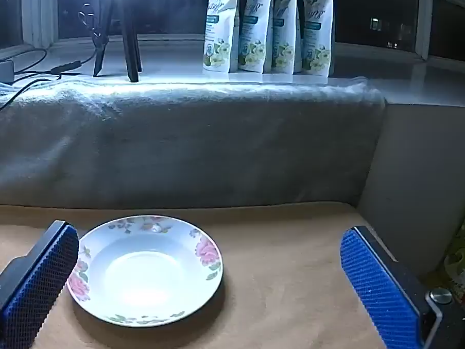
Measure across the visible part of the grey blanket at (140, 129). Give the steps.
Physical size ≈ 17.6 cm
Opposite edges: (140, 207), (141, 82)
Size in the image = √((141 − 140)² + (207 − 82)²) = 125 px
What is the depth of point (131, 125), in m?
0.397
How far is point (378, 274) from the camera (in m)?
0.079
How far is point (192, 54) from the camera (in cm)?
82.5
